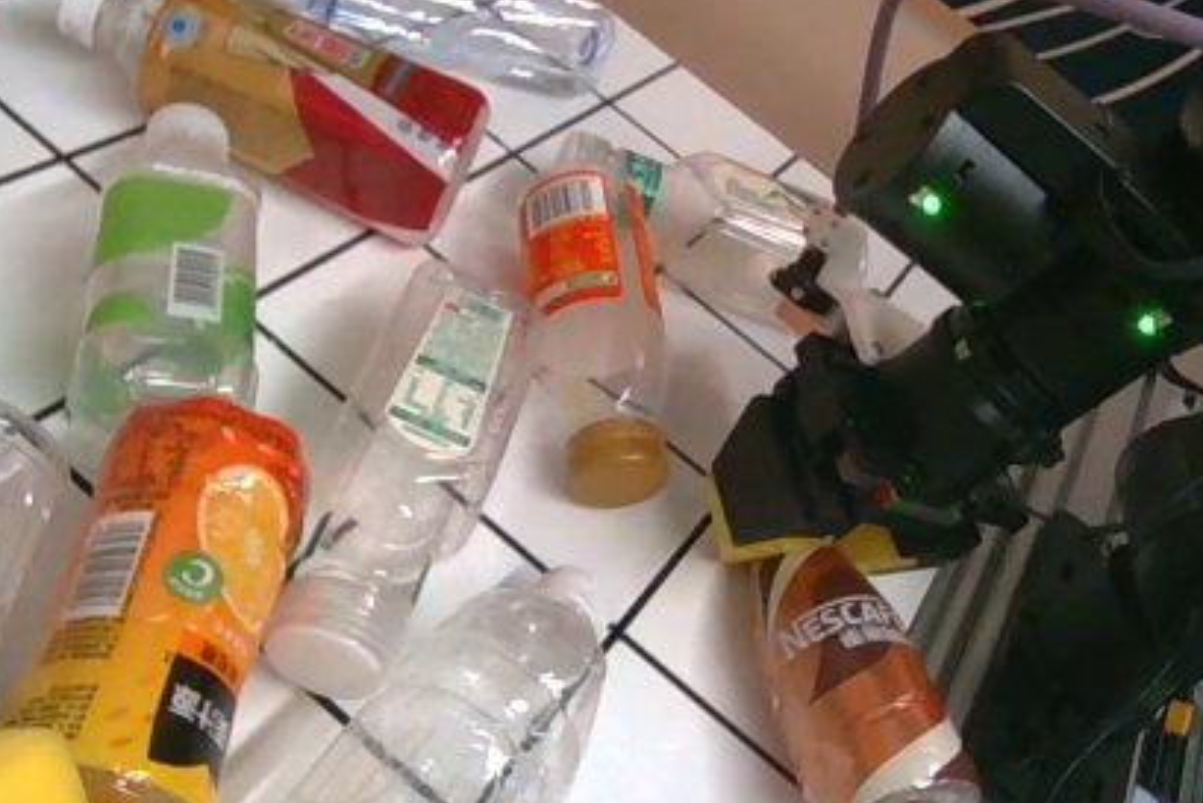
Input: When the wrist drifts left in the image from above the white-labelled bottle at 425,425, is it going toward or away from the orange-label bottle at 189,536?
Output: toward
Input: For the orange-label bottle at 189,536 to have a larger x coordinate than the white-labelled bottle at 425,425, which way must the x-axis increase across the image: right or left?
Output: left
